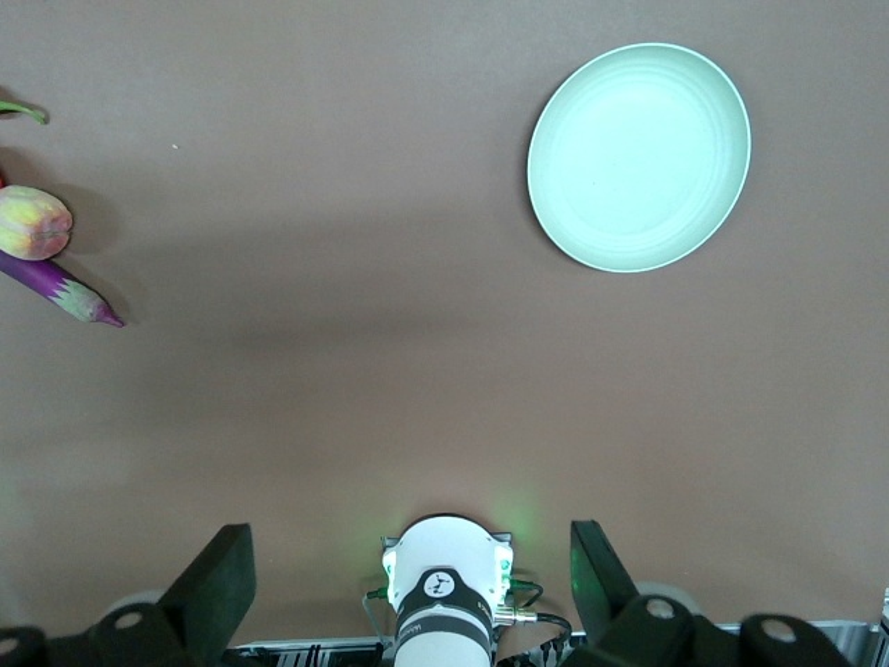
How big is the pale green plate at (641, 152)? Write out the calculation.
Physical size ≈ 22.4 cm
Edge pixels: (564, 83), (713, 232)
Size in the image = √((713 − 564)² + (232 − 83)²) = 211 px
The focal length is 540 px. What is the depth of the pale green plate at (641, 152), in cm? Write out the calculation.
Distance = focal length × physical size / size in the image = 540 × 22.4 / 211 = 57.3 cm
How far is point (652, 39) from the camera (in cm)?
52.3
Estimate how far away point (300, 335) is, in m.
0.656
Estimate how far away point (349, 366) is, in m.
0.670
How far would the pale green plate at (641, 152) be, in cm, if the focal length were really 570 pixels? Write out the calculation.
Distance = focal length × physical size / size in the image = 570 × 22.4 / 211 = 60.5 cm
